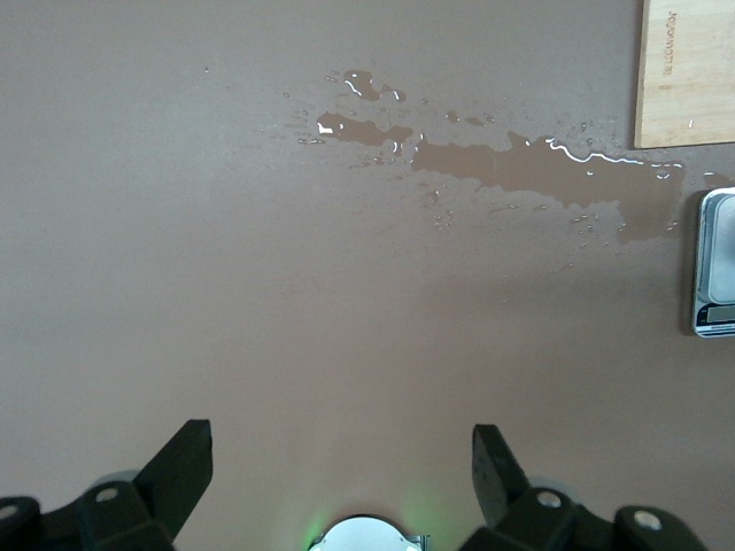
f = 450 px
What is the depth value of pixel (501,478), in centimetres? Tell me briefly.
The camera is 11.7 centimeters from pixel (501,478).

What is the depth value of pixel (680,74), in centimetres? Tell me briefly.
The camera is 54.2 centimeters from pixel (680,74).

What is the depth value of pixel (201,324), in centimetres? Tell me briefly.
The camera is 65.0 centimeters from pixel (201,324).

